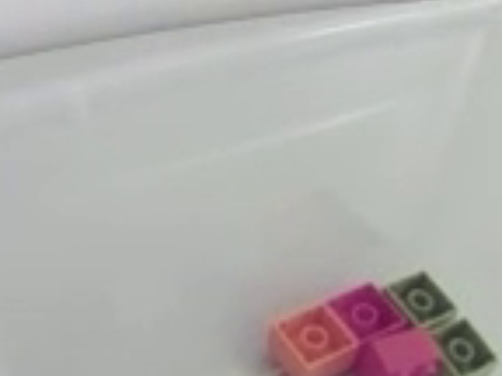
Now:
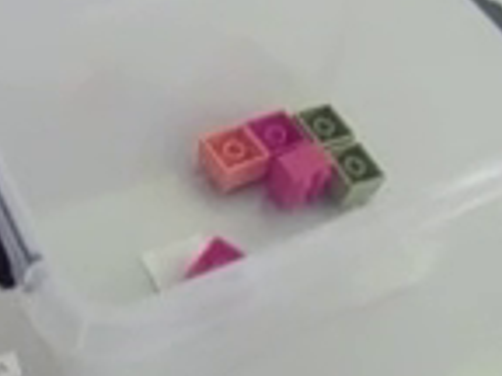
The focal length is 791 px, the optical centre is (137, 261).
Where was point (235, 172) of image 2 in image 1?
[317, 367]
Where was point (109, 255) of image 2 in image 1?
out of view
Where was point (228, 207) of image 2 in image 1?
out of view
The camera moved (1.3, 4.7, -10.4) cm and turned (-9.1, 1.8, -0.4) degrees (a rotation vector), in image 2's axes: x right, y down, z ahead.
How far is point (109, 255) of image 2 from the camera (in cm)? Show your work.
Match in image 1: out of view, so can't triangulate
Depth ≈ 46.3 cm
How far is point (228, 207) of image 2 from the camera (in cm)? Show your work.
Match in image 1: out of view, so can't triangulate
Depth ≈ 48.7 cm
